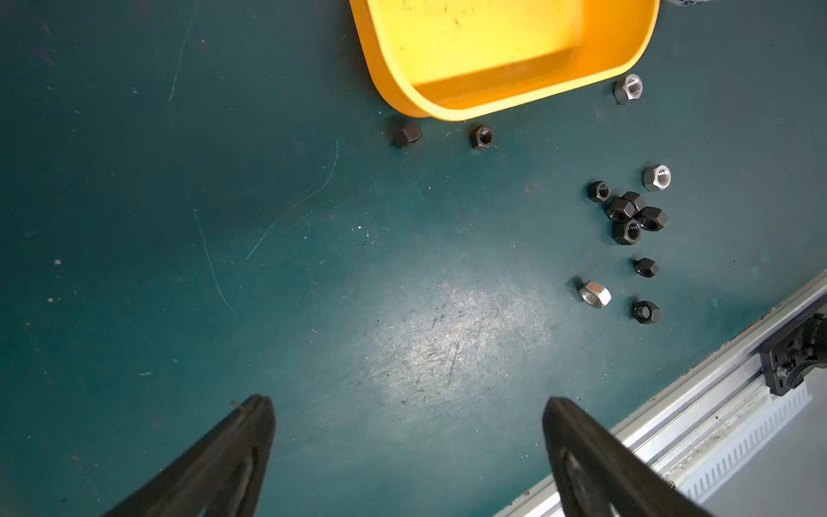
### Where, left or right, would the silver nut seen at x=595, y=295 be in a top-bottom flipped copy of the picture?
right

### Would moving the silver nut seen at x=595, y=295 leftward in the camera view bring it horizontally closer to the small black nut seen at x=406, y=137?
yes

